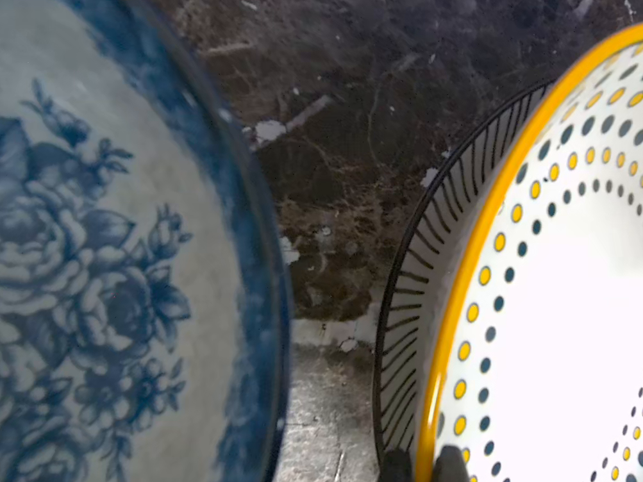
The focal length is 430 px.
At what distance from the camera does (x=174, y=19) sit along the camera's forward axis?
0.148 meters

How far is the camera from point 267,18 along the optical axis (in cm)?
15.3

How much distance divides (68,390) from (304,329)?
7.3cm

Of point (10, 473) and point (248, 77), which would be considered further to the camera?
point (248, 77)

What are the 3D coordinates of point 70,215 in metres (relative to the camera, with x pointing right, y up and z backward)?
(-0.051, 0.005, -0.105)

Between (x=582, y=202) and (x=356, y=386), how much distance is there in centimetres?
10.6

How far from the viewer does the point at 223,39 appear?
0.150m

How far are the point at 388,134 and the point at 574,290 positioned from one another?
90 millimetres

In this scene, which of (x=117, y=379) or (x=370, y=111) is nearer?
(x=117, y=379)

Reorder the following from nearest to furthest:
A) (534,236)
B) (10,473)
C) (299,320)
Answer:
(10,473) < (534,236) < (299,320)

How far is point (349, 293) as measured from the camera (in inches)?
6.42

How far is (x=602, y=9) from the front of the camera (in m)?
0.179

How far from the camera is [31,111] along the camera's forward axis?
0.317ft

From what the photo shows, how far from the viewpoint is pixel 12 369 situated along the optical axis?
107 mm

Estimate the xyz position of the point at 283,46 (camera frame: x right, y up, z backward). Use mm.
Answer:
(-12, 63, -154)

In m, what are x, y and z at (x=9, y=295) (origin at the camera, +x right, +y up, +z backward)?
(-0.063, -0.010, -0.108)

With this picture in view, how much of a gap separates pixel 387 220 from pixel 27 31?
0.112m

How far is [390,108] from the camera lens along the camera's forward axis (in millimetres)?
163

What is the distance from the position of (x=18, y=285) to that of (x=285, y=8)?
108mm

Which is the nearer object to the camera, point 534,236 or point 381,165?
point 534,236

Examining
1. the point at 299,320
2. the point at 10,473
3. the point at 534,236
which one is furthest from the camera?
the point at 299,320

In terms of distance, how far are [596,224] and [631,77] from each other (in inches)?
2.03

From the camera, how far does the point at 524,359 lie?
0.143m
